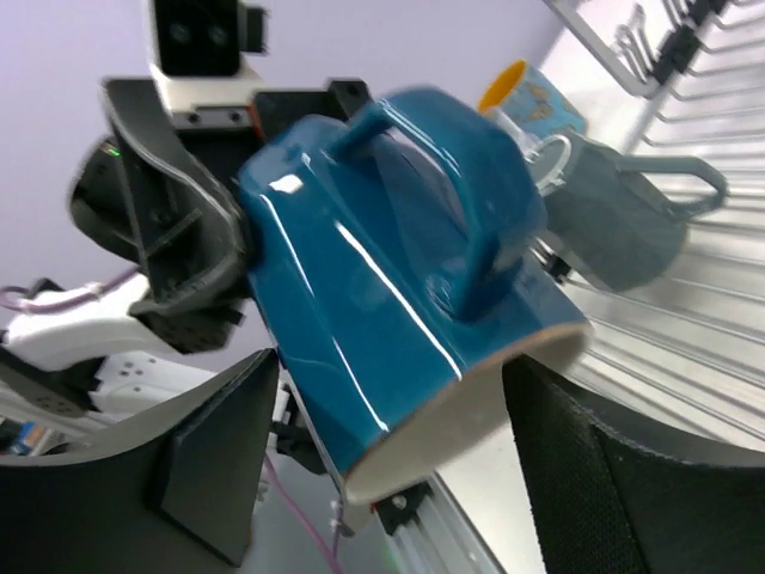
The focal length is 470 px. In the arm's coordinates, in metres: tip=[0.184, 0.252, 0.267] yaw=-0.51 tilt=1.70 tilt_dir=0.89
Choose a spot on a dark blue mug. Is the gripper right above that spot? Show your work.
Dark blue mug: pixel (397, 281)
Going straight down, the gripper lands at: (387, 351)
Error right in the picture ≈ 0.032 m
Error up in the picture ≈ -0.016 m, ignoring height (the point only appears above the landing spot because of the viewpoint)
Picture right, in the arm's axes = (cos(yaw), sin(yaw)) = (cos(-0.51), sin(-0.51)) = (0.873, -0.488)
Picture up, in the arm's axes = (-sin(yaw), cos(yaw)) = (0.488, 0.873)
Move = error right × picture right + error up × picture up = 0.032 × (0.873, -0.488) + (-0.016) × (0.488, 0.873) = (0.020, -0.030) m
New position = tip + move = (0.184, 0.252) + (0.020, -0.030) = (0.204, 0.222) m
Length of the move = √(0.020² + (-0.030)²) = 0.036 m
Lined up (within 0.02 m)? 0.036 ≥ 0.02, so no
